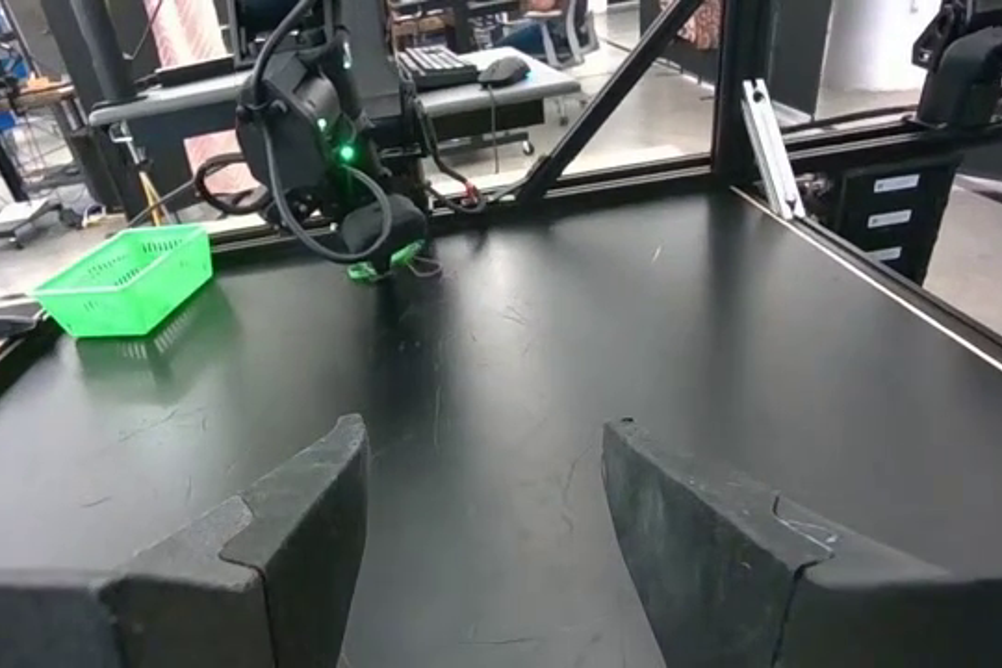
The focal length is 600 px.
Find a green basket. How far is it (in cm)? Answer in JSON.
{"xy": [121, 288], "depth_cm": 52.2}
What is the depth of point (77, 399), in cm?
48.5
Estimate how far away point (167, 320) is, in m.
0.583
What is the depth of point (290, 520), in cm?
6.9
